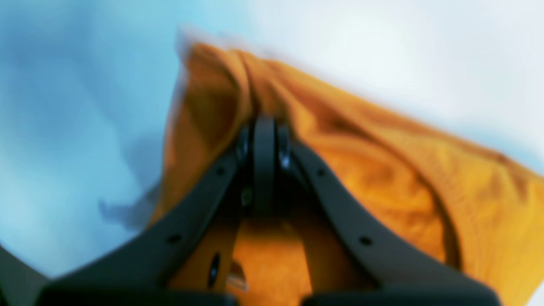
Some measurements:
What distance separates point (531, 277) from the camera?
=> About 5.6 in
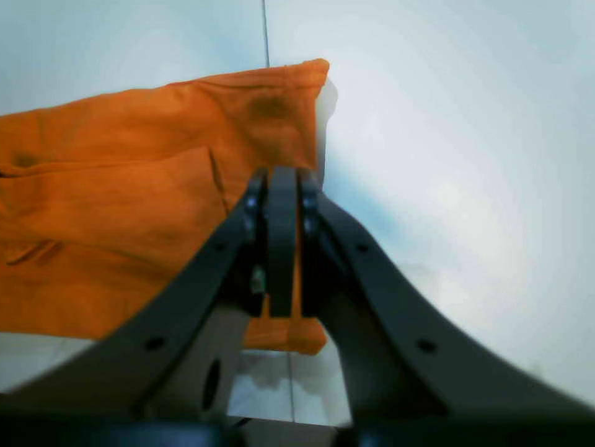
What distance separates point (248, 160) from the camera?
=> About 7.8 in
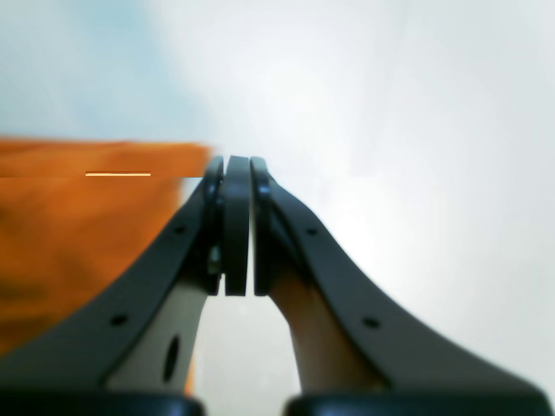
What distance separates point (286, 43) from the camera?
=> About 7.5 in
